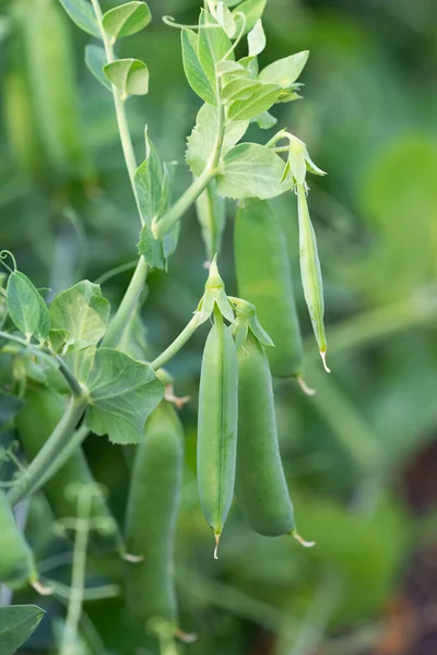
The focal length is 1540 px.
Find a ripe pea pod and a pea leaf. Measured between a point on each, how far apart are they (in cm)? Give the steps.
Ripe pea pod: at (217, 426), depth ≈ 46.9 cm
Pea leaf: at (121, 396), depth ≈ 49.5 cm
Gap across the image ≈ 3.2 cm
Depth gap = 49.5 - 46.9 = 2.6 cm
Total distance = √(gap across the image² + depth gap²) = √(3.2² + 2.6²) = 4.1 cm
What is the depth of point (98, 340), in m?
0.487
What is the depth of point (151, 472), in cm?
53.4
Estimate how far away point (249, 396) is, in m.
0.486
